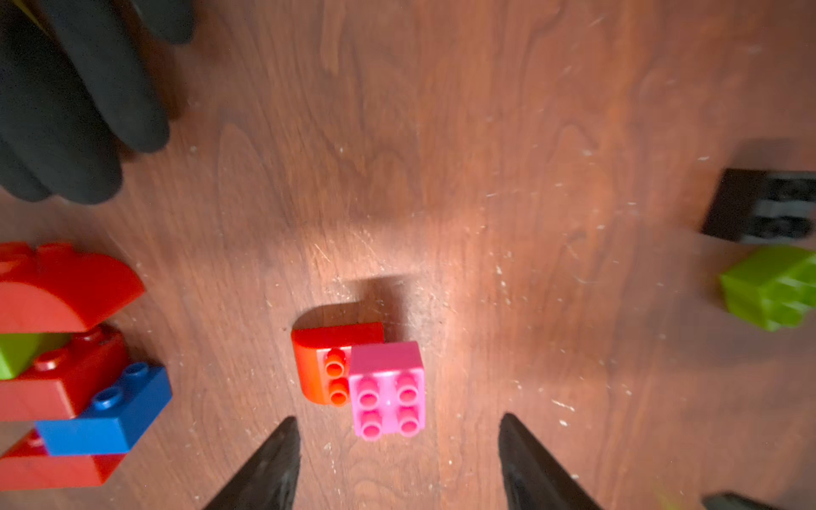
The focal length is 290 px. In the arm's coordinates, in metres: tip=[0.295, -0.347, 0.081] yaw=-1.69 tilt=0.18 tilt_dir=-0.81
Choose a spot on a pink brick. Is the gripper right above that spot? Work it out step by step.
Pink brick: pixel (388, 388)
Spot straight below the gripper: (393, 357)
Gap right in the picture ≈ -0.003 m
Gap up in the picture ≈ -0.010 m
Picture right, in the arm's axes = (cos(yaw), sin(yaw)) = (cos(-1.69), sin(-1.69)) = (-0.119, -0.993)
Picture up, in the arm's axes = (-sin(yaw), cos(yaw)) = (0.993, -0.119)
Move = gap right × picture right + gap up × picture up = -0.003 × (-0.119, -0.993) + (-0.010) × (0.993, -0.119) = (-0.010, 0.004) m
Target = tip + move = (0.295, -0.347) + (-0.010, 0.004) = (0.285, -0.343) m
Length of the move = √((-0.010)² + 0.004²) = 0.011 m
Lined up (within 0.02 m)? 0.011 < 0.02, so yes
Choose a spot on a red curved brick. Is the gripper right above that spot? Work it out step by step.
Red curved brick: pixel (313, 353)
Spot straight below the gripper: (393, 357)
Gap right in the picture ≈ -0.038 m
Gap up in the picture ≈ -0.006 m
Picture right, in the arm's axes = (cos(yaw), sin(yaw)) = (cos(-1.69), sin(-1.69)) = (-0.119, -0.993)
Picture up, in the arm's axes = (-sin(yaw), cos(yaw)) = (0.993, -0.119)
Move = gap right × picture right + gap up × picture up = -0.038 × (-0.119, -0.993) + (-0.006) × (0.993, -0.119) = (-0.001, 0.038) m
Target = tip + move = (0.295, -0.347) + (-0.001, 0.038) = (0.294, -0.309) m
Length of the move = √((-0.001)² + 0.038²) = 0.038 m
Lined up (within 0.02 m)? 0.038 ≥ 0.02, so no
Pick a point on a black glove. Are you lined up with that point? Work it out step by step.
Black glove: pixel (66, 111)
Spot straight below the gripper: (393, 357)
Gap right in the picture ≈ -0.111 m
Gap up in the picture ≈ 0.093 m
Picture right, in the arm's axes = (cos(yaw), sin(yaw)) = (cos(-1.69), sin(-1.69)) = (-0.119, -0.993)
Picture up, in the arm's axes = (-sin(yaw), cos(yaw)) = (0.993, -0.119)
Move = gap right × picture right + gap up × picture up = -0.111 × (-0.119, -0.993) + 0.093 × (0.993, -0.119) = (0.106, 0.099) m
Target = tip + move = (0.295, -0.347) + (0.106, 0.099) = (0.401, -0.248) m
Length of the move = √(0.106² + 0.099²) = 0.145 m
Lined up (within 0.02 m)? 0.145 ≥ 0.02, so no
